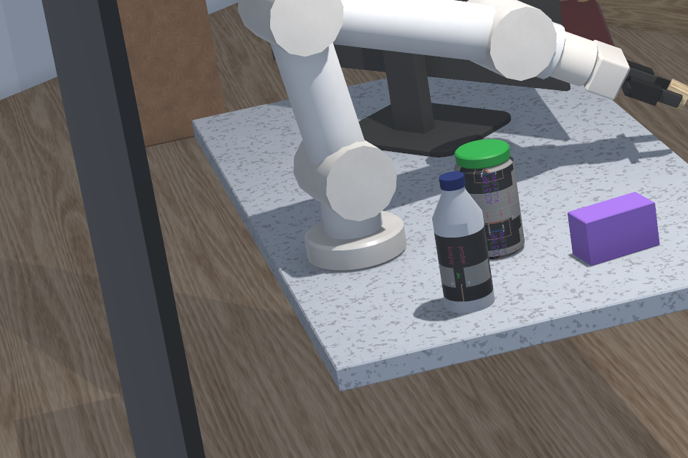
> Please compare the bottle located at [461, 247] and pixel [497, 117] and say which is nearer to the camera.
The bottle located at [461, 247]
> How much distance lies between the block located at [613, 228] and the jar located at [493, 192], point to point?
0.16 metres
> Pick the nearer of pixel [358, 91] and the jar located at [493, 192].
The jar located at [493, 192]
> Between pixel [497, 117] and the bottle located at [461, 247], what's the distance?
0.67 metres
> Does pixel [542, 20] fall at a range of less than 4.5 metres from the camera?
Yep
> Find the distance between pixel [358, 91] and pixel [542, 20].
0.65 metres
